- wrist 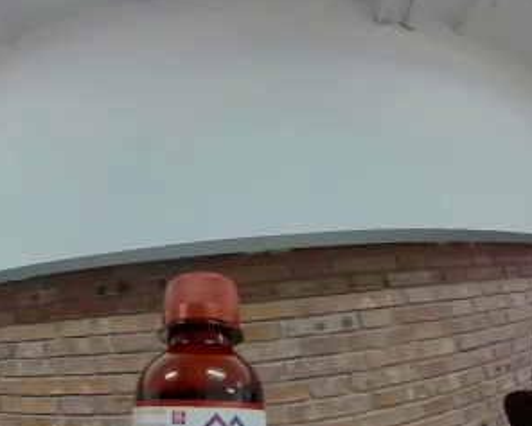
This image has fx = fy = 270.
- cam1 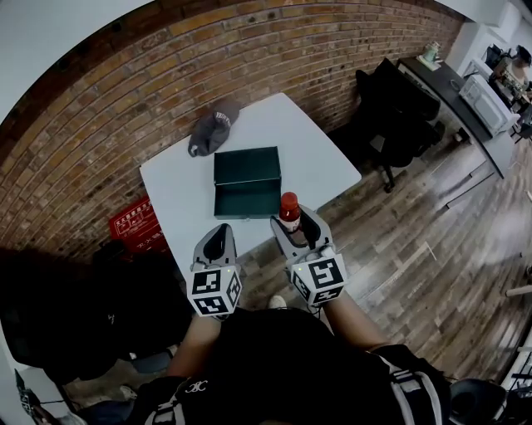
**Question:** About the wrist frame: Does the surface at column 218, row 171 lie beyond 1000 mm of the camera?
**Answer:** no

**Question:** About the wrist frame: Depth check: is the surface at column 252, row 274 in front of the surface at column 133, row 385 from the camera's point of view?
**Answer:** no

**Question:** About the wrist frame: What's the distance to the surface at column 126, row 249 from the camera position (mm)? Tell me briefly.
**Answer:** 642 mm from the camera.

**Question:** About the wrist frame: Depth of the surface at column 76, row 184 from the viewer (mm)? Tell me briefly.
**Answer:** Roughly 735 mm.

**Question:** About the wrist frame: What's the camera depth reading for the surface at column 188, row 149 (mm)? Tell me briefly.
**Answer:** The surface at column 188, row 149 sits about 840 mm away.

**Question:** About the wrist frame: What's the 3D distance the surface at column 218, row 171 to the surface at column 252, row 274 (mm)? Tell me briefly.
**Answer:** My estimate is 315 mm.

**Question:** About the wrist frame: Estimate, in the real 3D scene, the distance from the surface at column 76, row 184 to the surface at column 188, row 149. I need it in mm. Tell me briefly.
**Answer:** The distance is about 360 mm.

